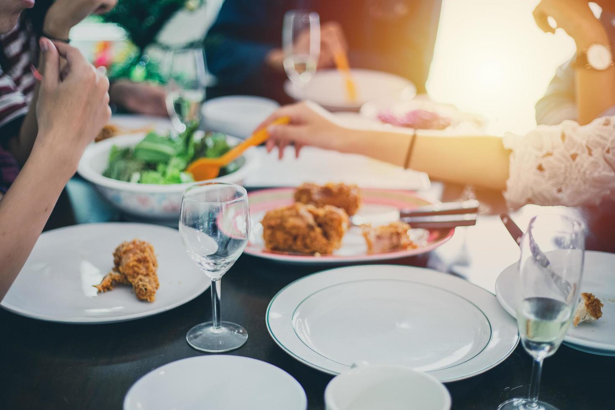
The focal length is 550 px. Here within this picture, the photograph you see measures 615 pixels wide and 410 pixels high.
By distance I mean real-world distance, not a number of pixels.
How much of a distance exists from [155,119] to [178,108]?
430 mm

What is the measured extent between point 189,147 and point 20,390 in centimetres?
87

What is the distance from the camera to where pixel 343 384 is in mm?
562

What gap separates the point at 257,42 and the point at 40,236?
244 cm

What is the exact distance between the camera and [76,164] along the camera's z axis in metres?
0.92

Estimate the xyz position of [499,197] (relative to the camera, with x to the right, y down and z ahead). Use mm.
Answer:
(511, -21, 1451)

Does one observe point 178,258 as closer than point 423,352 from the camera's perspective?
No

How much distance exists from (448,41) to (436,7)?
3323mm

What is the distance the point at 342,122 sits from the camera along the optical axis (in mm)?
1580

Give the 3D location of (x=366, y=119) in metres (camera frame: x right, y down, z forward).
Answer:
(0.21, -0.31, 1.97)

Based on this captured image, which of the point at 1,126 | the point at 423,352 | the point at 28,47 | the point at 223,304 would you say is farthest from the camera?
the point at 28,47

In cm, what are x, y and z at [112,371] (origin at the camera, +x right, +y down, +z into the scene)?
(-27, 23, 75)

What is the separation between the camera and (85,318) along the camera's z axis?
0.81 meters

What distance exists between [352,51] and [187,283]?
8.26ft

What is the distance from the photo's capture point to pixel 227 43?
2.81 meters

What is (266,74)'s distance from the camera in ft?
8.77

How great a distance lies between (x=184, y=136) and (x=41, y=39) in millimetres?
577

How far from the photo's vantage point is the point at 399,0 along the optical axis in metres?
2.87

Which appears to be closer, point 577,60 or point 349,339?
point 349,339

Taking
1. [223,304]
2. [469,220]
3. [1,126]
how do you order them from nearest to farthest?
[223,304]
[469,220]
[1,126]

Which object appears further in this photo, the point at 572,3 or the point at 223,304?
the point at 572,3

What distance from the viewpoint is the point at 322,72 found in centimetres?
263

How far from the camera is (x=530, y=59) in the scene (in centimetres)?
515
